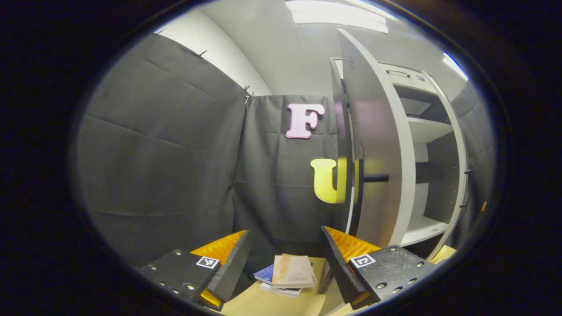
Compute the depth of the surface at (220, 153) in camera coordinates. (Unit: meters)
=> Roughly 0.845 meters.
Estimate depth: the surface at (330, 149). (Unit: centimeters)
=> Roughly 85.8 centimeters.
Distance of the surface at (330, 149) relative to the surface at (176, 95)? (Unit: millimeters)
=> Roughly 1006 millimeters.
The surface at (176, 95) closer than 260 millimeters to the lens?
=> Nope.
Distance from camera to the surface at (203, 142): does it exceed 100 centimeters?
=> Nope.
